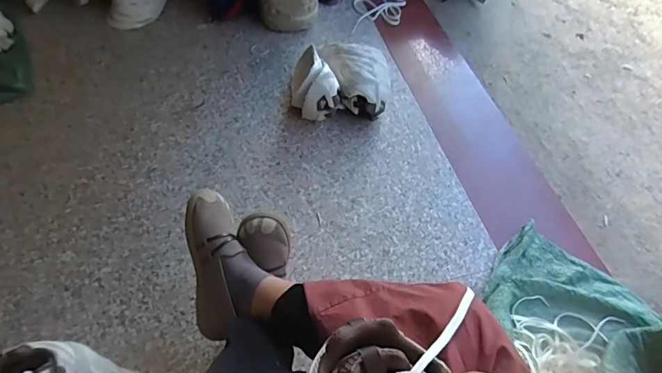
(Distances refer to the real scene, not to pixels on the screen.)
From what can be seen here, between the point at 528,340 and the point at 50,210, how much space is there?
1027 millimetres

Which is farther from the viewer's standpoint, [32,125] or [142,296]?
[32,125]

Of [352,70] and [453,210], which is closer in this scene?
[453,210]

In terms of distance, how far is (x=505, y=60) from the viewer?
1.446 m

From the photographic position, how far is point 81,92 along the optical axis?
1.186 metres

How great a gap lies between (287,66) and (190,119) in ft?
1.124

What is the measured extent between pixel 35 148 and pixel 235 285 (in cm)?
73.7

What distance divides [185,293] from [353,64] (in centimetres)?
68.7

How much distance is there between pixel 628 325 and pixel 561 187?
0.366 m

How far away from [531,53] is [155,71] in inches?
49.35

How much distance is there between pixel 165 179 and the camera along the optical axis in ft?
3.338

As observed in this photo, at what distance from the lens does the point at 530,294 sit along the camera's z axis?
0.869 m

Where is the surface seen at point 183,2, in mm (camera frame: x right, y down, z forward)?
(-514, -639, 1496)

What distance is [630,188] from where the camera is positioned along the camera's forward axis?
1.142 meters

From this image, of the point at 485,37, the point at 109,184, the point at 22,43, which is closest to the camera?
the point at 109,184

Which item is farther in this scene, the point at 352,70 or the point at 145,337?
the point at 352,70

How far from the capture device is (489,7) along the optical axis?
1666 mm

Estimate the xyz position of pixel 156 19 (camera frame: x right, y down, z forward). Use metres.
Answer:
(-0.578, -0.551, 1.423)

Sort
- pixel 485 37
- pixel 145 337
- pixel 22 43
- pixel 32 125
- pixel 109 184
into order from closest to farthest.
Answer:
pixel 145 337 → pixel 109 184 → pixel 32 125 → pixel 22 43 → pixel 485 37

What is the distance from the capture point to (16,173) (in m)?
1.012

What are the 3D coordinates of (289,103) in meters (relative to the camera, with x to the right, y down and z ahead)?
(-0.114, -0.229, 1.188)

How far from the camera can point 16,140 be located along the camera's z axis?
1068mm

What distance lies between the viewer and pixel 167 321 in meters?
0.814
